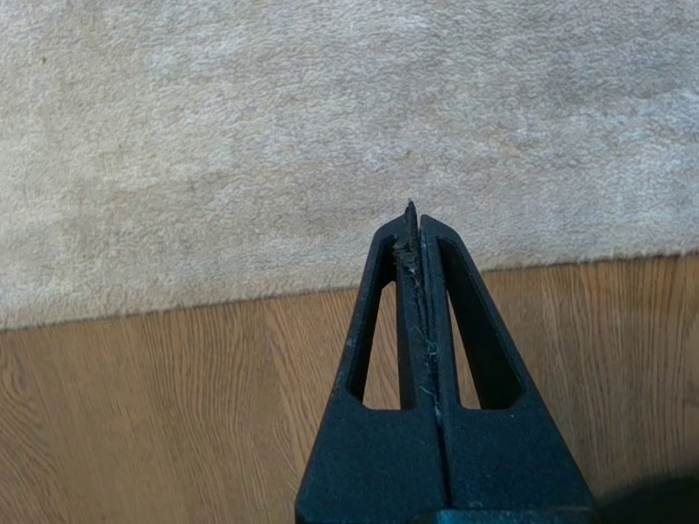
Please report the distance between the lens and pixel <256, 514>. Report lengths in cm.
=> 58.6 centimetres.
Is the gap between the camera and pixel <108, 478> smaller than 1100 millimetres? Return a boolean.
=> True
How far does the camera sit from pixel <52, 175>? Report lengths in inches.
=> 19.8 inches.
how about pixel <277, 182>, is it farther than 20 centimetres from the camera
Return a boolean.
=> True
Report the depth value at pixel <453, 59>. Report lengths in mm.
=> 445 millimetres.
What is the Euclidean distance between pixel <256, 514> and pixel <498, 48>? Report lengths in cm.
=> 50.2 centimetres.
